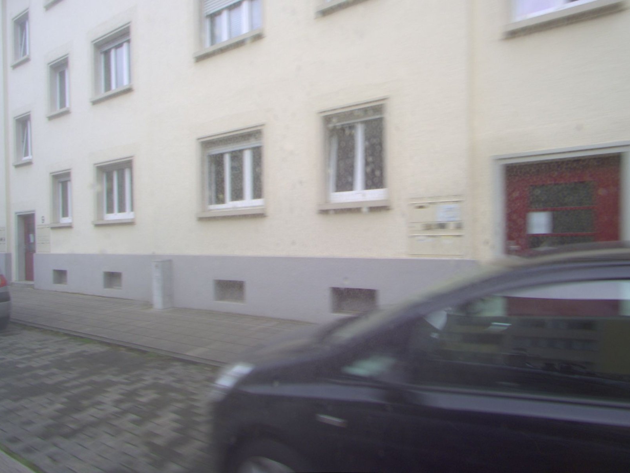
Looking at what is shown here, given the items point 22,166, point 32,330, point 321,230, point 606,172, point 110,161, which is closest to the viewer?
point 606,172

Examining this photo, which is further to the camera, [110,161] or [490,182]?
[110,161]

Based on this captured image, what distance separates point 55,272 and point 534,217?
492 inches

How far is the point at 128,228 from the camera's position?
380 inches

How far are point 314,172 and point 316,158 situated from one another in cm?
22

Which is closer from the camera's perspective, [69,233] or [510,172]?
[510,172]

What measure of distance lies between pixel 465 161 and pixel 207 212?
4897mm

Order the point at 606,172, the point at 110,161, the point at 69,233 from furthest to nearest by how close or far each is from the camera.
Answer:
1. the point at 69,233
2. the point at 110,161
3. the point at 606,172

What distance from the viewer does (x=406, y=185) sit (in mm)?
5522

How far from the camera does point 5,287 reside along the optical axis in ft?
23.3

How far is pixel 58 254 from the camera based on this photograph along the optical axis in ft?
37.6

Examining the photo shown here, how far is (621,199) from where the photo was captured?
14.4 feet

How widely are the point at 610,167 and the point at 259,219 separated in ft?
17.2

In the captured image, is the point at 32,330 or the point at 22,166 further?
the point at 22,166

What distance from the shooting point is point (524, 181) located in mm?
4944

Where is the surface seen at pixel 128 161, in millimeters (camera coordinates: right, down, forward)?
(-4586, -1793, 9831)

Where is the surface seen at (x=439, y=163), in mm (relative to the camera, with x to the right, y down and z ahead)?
(1714, -960, 5264)

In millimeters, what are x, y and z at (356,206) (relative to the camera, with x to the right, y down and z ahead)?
(631, -435, 5870)

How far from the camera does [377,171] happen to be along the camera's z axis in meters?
9.33

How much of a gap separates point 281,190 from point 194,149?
2413mm

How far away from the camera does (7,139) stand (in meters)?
13.6

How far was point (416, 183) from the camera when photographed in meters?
5.46

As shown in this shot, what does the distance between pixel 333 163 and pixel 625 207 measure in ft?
13.3
